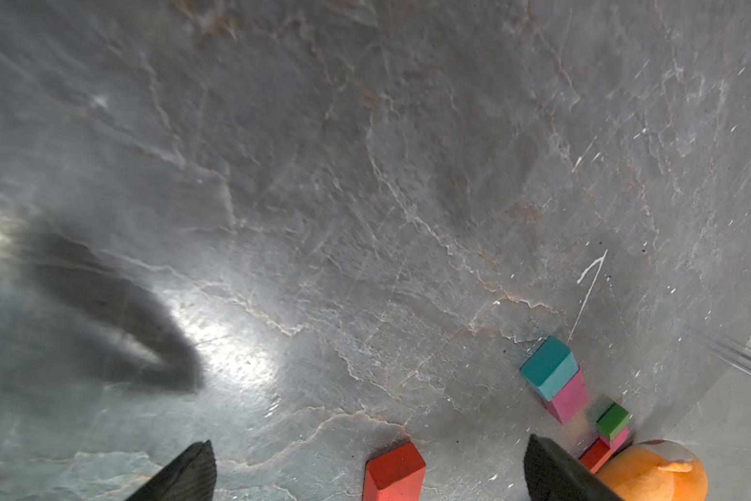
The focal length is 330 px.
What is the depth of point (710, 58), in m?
0.15
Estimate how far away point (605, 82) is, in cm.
12.8
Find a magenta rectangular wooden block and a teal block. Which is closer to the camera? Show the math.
Magenta rectangular wooden block: at (616, 443), depth ≈ 38.3 cm
Teal block: at (551, 367), depth ≈ 19.6 cm
Comparison: 19.6 < 38.3
Closer: teal block
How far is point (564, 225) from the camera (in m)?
0.16
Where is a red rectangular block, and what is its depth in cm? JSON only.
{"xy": [393, 486], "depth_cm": 16.2}
